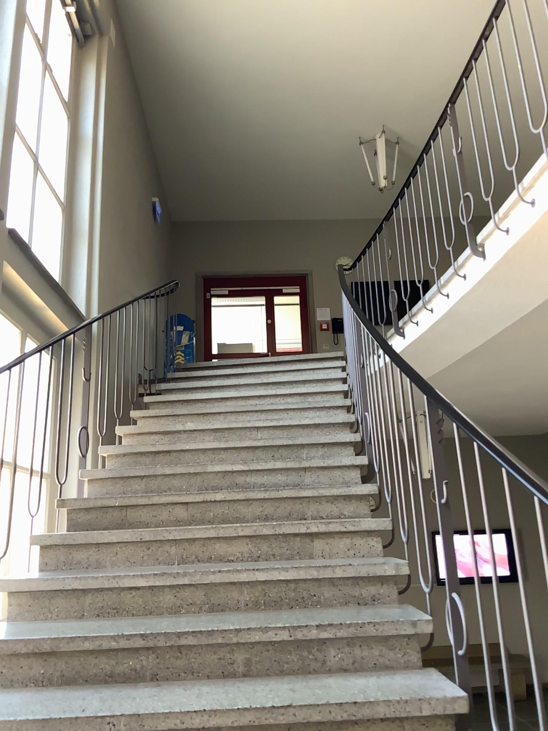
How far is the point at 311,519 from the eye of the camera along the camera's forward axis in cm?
290

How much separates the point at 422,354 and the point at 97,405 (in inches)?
98.4

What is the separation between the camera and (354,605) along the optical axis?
89.6 inches

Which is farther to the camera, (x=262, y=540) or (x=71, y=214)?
(x=71, y=214)

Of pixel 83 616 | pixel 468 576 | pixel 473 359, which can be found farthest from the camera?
pixel 473 359

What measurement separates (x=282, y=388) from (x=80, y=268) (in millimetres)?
1815

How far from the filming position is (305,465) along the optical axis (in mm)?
3527

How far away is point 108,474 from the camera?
11.6 feet

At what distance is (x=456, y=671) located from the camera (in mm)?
1810

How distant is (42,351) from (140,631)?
5.11ft

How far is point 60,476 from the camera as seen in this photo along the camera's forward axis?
310 centimetres

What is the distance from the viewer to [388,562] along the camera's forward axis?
2400 mm

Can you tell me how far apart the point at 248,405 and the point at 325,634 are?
98.0 inches

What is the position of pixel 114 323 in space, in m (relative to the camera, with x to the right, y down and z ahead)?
(-1.11, -0.25, 4.27)

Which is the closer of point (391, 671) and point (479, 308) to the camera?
point (391, 671)

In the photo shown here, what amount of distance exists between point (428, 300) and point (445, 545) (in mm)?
2479

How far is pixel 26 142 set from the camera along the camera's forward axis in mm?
3426

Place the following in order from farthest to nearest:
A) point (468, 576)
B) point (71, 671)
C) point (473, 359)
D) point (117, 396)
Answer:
point (473, 359), point (117, 396), point (71, 671), point (468, 576)

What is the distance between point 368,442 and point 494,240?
4.25 ft

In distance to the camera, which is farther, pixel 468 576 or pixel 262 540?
pixel 262 540

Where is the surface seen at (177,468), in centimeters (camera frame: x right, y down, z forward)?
(-57, 65, 359)

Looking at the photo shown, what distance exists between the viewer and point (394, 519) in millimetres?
2727

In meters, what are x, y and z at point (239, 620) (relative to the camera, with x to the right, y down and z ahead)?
(-0.12, 0.91, 2.12)
